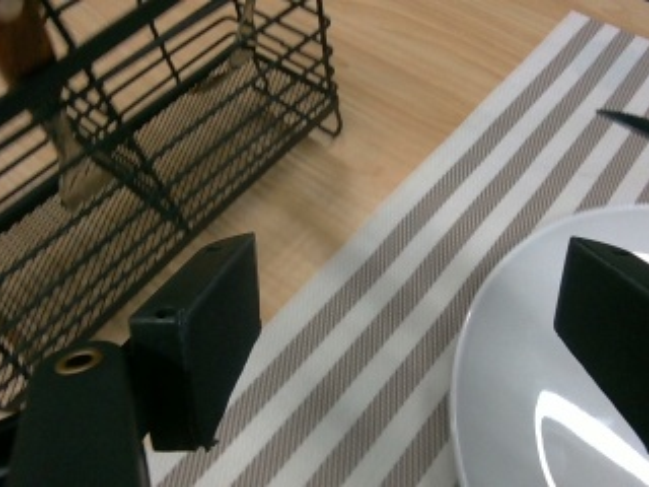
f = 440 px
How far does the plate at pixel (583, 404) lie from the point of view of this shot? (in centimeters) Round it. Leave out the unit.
17
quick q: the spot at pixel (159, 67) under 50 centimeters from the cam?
yes
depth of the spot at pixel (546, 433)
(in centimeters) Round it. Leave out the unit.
17
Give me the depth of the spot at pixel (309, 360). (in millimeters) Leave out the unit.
200
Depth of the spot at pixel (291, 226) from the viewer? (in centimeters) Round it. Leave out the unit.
24
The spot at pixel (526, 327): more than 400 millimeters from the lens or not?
no
